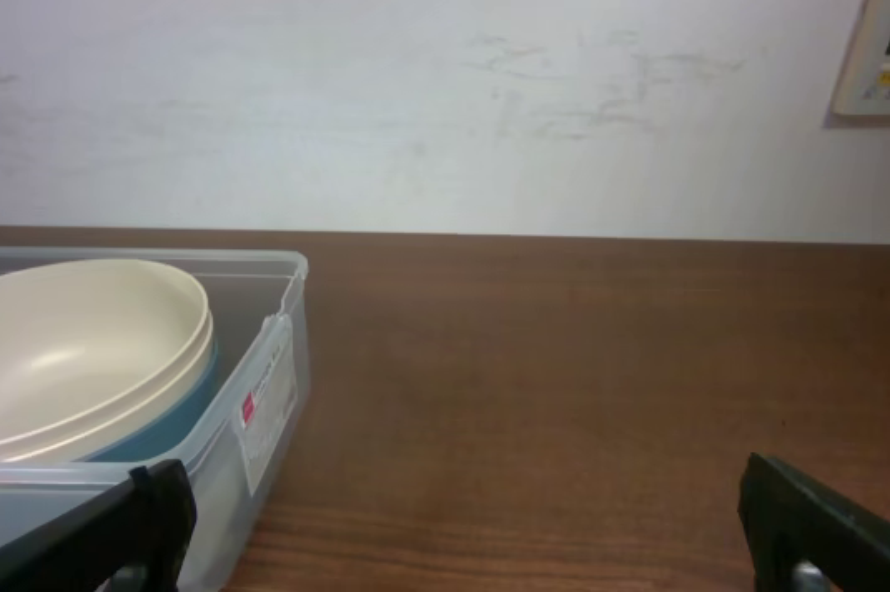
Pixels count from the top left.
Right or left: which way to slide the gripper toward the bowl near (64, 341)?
Confirmed: left.
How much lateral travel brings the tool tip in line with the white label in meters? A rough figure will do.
Probably 0.10 metres left.
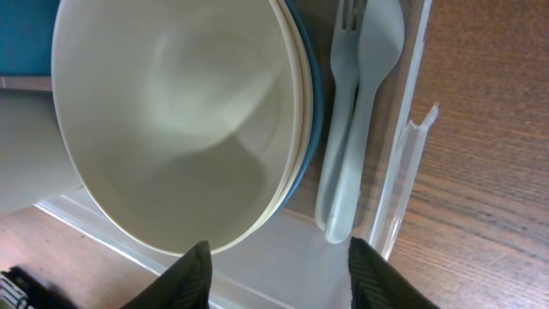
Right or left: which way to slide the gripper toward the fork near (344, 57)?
Confirmed: right.
